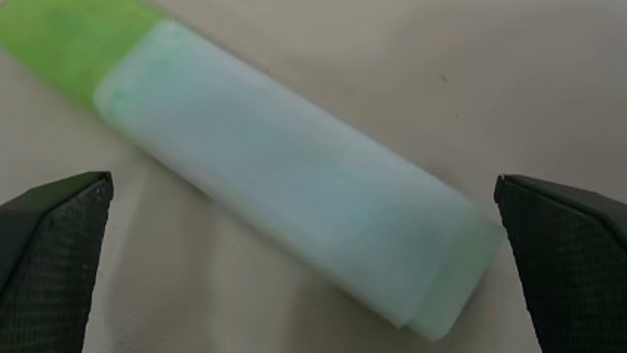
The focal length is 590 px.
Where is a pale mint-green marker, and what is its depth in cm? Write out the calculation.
Location: (285, 177)
Endpoints: (207, 194), (278, 83)
Size in the image = √((278 - 207)² + (194 - 83)²) = 132 px
True size ≈ 2.5 cm
Distance = focal length · true size / size in the image = 590 · 2.5 / 132 = 11.2 cm
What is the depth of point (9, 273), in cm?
6.4
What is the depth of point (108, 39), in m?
0.116
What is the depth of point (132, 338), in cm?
10.5
